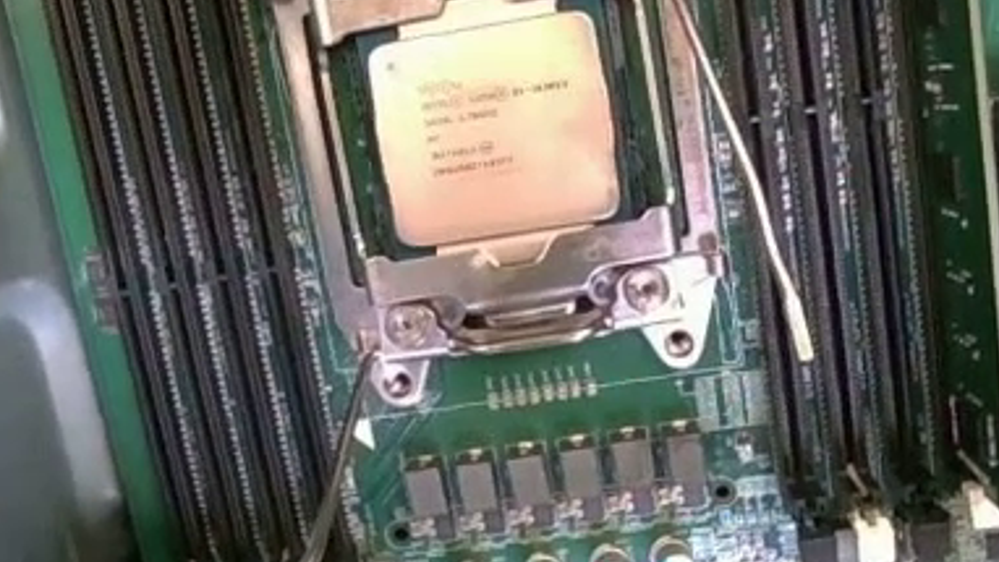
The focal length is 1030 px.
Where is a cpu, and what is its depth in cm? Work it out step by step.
Pixel: (495, 124)
Opposite edges: (378, 140), (610, 101)
Apparent size = √((610 − 378)² + (140 − 101)²) = 235 px
Real size ≈ 4.4 cm
Depth = focal length × real size ÷ apparent size = 1030 × 4.4 ÷ 235 = 19.3 cm
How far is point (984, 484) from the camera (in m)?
0.18
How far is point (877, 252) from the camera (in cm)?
19.3
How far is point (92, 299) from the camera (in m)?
0.21
